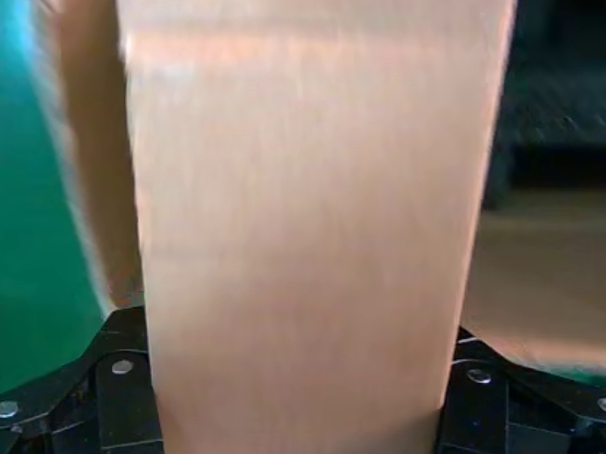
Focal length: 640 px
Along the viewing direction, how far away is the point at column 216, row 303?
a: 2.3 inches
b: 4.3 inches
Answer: b
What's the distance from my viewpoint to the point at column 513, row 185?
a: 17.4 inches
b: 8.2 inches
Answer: a
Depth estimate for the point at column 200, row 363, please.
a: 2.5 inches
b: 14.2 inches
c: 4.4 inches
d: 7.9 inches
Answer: c
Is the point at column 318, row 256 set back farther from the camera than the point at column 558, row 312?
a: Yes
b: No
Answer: b
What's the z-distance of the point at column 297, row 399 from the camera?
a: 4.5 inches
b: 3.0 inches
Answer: a
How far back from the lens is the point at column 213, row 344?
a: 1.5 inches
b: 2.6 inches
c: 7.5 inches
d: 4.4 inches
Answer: d
